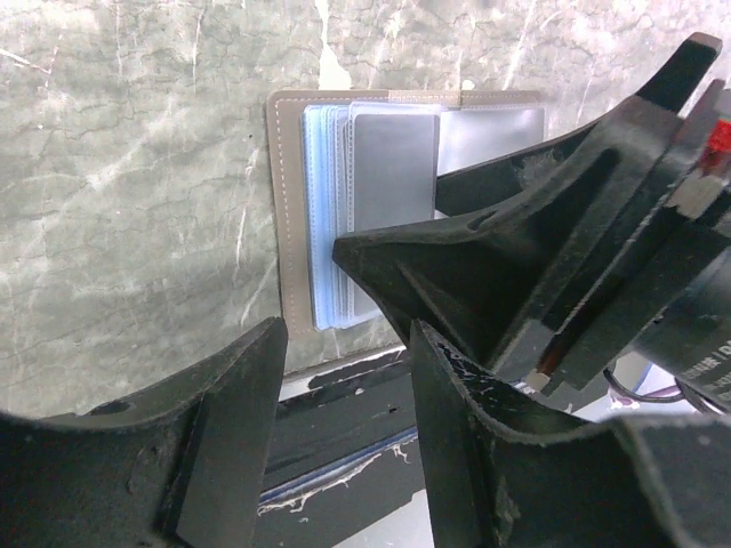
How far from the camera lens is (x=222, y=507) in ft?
0.304

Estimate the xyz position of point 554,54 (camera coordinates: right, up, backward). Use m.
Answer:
(0.111, 0.130, -0.258)

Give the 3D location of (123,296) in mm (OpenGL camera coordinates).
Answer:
(-87, -7, -160)

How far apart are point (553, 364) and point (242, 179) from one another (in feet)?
0.426

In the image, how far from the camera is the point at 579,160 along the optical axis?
3.64 inches

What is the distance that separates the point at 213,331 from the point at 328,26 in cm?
13.1

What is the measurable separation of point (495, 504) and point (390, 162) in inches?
6.19

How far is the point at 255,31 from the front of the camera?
161 millimetres

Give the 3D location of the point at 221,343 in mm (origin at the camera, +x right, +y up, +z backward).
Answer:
(-60, -28, -187)

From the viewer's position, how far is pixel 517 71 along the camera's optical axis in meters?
0.245

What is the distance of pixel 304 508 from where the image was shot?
23.3cm

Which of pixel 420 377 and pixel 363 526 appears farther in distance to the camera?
pixel 363 526

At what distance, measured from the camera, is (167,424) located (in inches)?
2.70

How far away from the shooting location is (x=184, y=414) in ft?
0.247

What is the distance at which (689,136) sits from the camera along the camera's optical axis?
84 mm

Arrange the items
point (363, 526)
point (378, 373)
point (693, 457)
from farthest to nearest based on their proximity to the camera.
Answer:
point (363, 526) → point (378, 373) → point (693, 457)

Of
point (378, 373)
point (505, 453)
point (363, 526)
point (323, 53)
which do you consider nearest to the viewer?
point (505, 453)

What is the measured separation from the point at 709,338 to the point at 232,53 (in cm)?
17.4

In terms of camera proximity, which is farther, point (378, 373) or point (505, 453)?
point (378, 373)

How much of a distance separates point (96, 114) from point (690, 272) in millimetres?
172

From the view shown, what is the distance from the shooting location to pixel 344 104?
7.42 inches

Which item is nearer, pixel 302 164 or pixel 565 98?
pixel 302 164

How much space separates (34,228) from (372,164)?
125 mm
